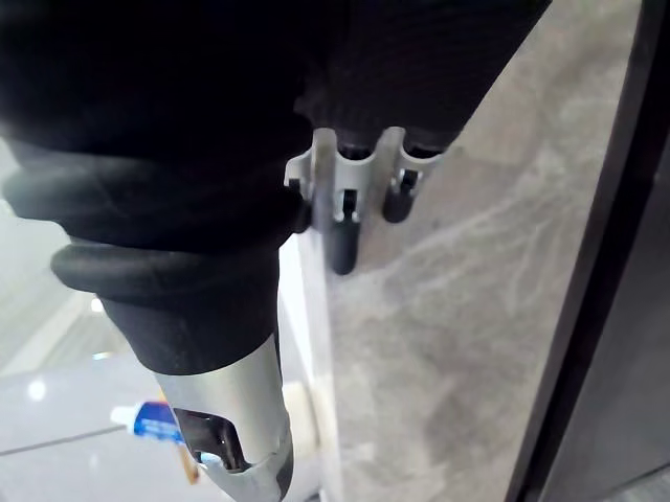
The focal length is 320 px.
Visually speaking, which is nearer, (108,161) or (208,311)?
(108,161)

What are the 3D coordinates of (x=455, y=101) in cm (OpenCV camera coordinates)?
(2.8, -3.5, 6.9)

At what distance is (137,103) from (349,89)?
0.039 m

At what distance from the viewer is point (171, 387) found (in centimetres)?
7.5

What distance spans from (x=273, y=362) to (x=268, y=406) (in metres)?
0.013

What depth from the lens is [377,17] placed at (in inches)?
1.94

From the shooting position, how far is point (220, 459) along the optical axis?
3.53 inches

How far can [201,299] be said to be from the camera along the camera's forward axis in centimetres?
6.3

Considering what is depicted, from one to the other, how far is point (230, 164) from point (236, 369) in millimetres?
49

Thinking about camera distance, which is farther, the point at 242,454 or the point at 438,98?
the point at 242,454

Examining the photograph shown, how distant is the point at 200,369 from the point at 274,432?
3.7 cm

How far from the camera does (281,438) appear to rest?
0.098m

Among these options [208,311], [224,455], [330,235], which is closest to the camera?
[208,311]

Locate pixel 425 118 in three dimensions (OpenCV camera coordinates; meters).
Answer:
(0.023, -0.034, 0.074)

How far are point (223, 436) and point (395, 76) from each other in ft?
0.314

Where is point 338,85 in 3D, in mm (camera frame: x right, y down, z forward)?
(2, -34, 61)

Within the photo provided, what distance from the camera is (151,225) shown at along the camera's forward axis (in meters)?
0.051

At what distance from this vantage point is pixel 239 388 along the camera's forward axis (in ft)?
0.257

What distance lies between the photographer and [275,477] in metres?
0.102

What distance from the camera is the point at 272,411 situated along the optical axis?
0.296 feet

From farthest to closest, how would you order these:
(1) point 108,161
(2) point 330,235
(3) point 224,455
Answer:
(2) point 330,235
(3) point 224,455
(1) point 108,161

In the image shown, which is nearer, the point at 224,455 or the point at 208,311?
the point at 208,311

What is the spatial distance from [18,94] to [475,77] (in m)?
0.073
